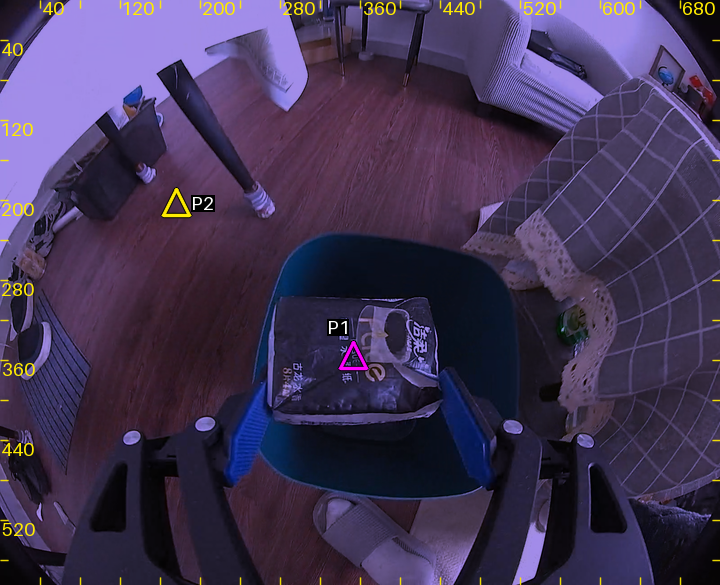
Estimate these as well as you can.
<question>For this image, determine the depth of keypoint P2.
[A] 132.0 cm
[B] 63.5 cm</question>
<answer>B</answer>
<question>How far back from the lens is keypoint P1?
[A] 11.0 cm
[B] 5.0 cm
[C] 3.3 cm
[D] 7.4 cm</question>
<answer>A</answer>
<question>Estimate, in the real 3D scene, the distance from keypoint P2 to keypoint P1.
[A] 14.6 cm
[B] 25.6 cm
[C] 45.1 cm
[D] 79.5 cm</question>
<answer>D</answer>
